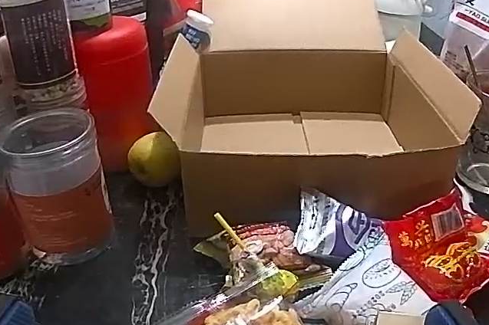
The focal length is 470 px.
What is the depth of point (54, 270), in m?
0.374
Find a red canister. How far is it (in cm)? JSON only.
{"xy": [116, 86], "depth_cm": 44.8}
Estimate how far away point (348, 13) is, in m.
0.571
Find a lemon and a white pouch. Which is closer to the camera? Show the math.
Lemon: at (154, 160), depth ≈ 44.7 cm
White pouch: at (369, 297), depth ≈ 27.7 cm
Compare the depths: 27.7 < 44.7
Closer to the camera: white pouch
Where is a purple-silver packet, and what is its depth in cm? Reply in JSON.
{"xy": [331, 231], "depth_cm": 32.7}
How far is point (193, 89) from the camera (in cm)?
48.0
